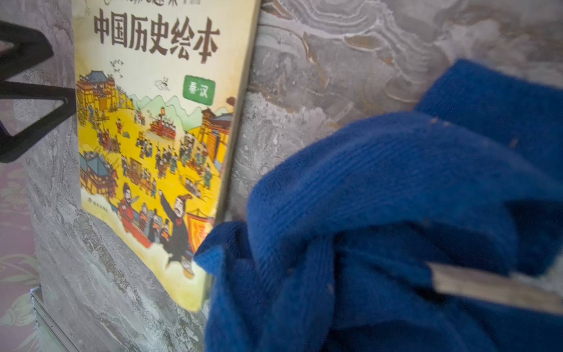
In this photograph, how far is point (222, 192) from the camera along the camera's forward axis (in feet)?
0.443

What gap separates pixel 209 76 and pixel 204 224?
0.095 m

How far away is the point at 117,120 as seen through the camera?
0.178 meters

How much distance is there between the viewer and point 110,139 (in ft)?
0.614

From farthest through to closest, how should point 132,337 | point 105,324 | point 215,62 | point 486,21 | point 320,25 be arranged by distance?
point 105,324
point 132,337
point 215,62
point 320,25
point 486,21

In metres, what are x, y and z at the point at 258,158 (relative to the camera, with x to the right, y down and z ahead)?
(-0.014, -0.009, 0.123)

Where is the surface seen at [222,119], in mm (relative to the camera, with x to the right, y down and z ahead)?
(-38, -33, 128)

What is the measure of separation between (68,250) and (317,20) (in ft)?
1.306

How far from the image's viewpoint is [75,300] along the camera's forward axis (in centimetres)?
28.6

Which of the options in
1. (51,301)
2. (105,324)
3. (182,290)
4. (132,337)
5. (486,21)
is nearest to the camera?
(486,21)

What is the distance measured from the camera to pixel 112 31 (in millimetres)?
166

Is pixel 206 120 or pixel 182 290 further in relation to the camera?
pixel 182 290

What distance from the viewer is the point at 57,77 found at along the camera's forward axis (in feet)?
0.735

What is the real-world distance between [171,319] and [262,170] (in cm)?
17.0

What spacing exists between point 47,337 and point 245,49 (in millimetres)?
594

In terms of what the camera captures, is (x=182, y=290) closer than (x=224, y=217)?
No

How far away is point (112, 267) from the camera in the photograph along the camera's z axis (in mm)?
224

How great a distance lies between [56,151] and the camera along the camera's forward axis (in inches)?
9.88

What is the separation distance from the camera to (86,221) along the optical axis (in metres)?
0.238

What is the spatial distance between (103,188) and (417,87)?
0.903 ft

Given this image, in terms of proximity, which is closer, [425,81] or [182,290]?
[425,81]

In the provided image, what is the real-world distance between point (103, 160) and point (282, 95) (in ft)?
0.655

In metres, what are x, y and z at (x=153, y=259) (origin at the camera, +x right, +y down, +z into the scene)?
(-0.118, 0.074, 0.182)
